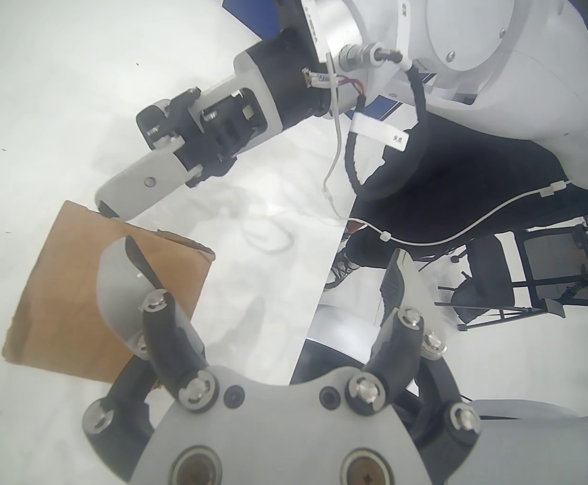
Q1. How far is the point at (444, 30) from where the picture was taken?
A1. about 12.6 cm

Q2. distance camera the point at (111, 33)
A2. about 24.0 cm

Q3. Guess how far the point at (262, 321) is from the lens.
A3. about 23.1 cm

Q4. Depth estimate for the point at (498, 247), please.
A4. about 135.7 cm

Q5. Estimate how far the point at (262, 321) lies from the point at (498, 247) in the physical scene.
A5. about 169.9 cm

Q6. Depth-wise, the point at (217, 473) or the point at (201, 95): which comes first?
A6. the point at (217, 473)

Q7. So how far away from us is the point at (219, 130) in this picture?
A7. about 11.9 cm

